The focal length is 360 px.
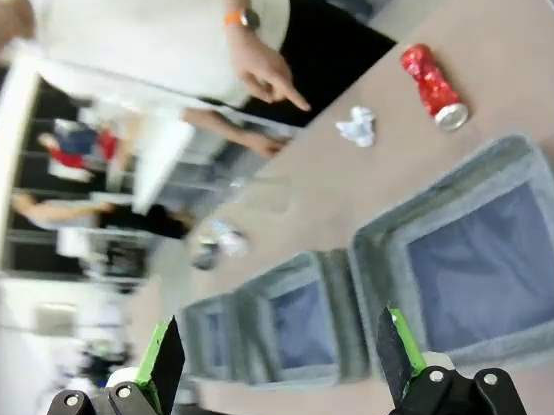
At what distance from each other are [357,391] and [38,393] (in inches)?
214.96

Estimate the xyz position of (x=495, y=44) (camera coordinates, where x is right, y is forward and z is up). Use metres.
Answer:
(0.300, 0.402, 0.226)

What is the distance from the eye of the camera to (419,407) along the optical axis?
0.082 m

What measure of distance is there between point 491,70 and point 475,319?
0.326 meters

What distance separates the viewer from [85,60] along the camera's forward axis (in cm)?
64.0

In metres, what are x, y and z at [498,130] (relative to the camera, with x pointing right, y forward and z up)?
(0.285, 0.404, 0.102)

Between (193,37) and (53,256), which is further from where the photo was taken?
(53,256)

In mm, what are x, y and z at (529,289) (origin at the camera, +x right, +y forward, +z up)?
(294, 344, -89)

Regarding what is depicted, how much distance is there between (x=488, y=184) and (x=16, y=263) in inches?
251.24

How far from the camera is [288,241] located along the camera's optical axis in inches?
30.29

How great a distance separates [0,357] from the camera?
3914 millimetres

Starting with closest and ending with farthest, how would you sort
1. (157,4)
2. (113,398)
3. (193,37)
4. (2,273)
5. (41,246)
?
1. (113,398)
2. (157,4)
3. (193,37)
4. (2,273)
5. (41,246)

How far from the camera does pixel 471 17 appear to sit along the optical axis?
43.1cm

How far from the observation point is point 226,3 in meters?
0.596

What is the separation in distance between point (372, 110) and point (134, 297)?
84.23 inches

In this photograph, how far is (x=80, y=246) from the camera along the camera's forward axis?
178.50 inches

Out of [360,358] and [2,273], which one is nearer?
[360,358]

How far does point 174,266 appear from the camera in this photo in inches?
155.08

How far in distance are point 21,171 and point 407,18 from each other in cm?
503.8

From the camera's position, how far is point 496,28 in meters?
0.398

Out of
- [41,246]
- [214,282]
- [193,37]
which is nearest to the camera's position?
[193,37]

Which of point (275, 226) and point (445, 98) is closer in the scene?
point (445, 98)

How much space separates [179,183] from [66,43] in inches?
110.92
